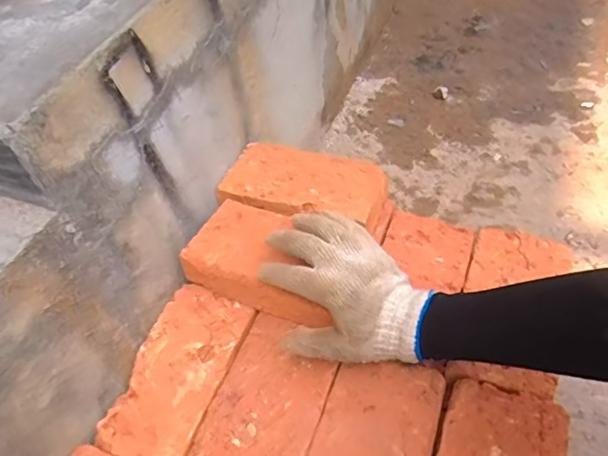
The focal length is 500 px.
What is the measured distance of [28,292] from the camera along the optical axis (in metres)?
0.395

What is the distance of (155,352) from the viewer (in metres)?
0.538

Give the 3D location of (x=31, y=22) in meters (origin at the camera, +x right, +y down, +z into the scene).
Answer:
(-0.252, -0.190, 0.464)

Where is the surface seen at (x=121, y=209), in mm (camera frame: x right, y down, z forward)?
(-175, -17, 481)

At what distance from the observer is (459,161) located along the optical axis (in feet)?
2.957

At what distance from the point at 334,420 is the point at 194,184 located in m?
0.305

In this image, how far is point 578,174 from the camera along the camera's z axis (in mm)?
845

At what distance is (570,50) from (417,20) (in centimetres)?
35.5

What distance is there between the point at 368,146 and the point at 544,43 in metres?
0.504

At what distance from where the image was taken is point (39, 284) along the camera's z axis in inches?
15.87

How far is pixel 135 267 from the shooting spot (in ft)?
1.695

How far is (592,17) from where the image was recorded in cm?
115.8

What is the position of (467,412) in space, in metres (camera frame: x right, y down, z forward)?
(0.151, 0.170, 0.462)

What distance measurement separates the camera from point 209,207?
2.055 ft

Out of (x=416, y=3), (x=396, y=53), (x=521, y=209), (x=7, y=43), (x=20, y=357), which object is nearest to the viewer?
(x=20, y=357)

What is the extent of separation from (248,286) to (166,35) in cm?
26.6

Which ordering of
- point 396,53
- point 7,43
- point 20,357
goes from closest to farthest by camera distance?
point 20,357 < point 7,43 < point 396,53

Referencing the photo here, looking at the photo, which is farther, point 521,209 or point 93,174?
point 521,209

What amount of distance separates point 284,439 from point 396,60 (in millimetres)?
901

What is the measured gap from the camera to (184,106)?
1.780ft

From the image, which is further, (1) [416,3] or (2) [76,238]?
(1) [416,3]

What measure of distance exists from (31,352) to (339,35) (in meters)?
0.782

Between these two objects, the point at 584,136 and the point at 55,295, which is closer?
the point at 55,295
